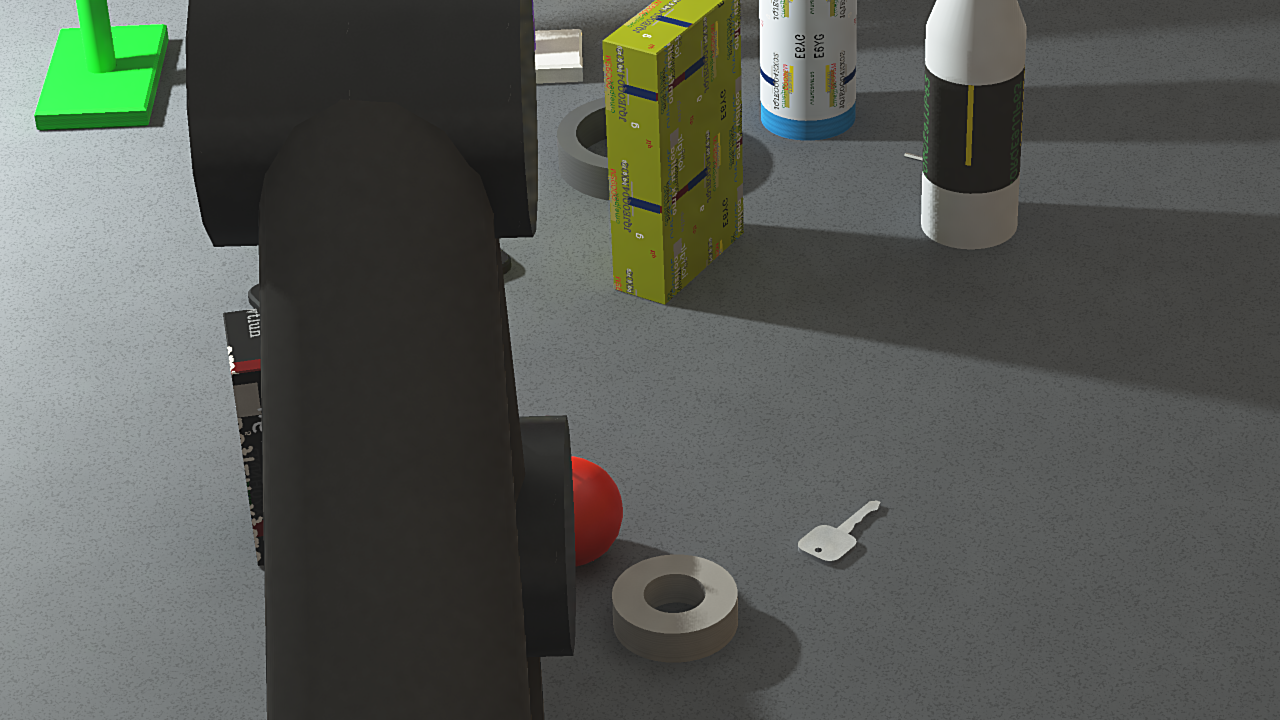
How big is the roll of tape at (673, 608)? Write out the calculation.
Physical span ≈ 6.4 cm
Endpoints: (612, 608), (737, 608)
Span in the image = 737 - 612 = 125 px
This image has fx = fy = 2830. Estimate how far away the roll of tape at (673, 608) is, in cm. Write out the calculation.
Depth = focal length × physical span / span in the image = 2830 × 6.4 / 125 = 144.9 cm
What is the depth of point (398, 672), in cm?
81.1
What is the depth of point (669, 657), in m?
1.434
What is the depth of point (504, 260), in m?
1.744
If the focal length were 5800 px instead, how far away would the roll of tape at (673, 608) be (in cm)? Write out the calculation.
Depth = focal length × physical span / span in the image = 5800 × 6.4 / 125 = 297.0 cm
